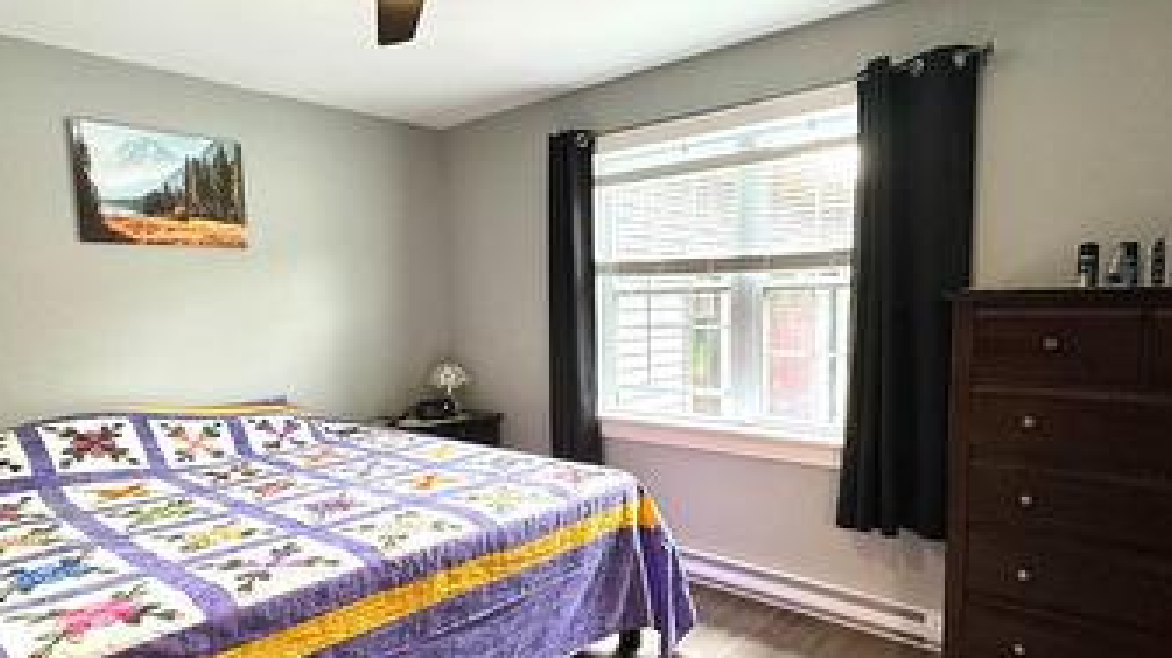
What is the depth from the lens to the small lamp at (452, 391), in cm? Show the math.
Opposite edges: (450, 360), (450, 416)
Physical span parallel to the image plane ≈ 33.5 cm
Span in pixels = 416 - 360 = 56 px
Focal length ≈ 680 px
Distance from the camera = focal length × physical span / span in pixels = 680 × 33.5 / 56 = 406.8 cm
